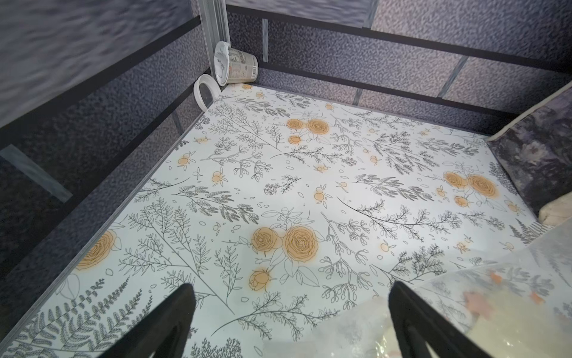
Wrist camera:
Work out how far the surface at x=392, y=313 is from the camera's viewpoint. Looks like 3.6 inches.
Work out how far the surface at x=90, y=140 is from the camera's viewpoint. Looks like 8.7 inches.
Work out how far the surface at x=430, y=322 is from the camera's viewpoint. Looks like 2.7 inches.
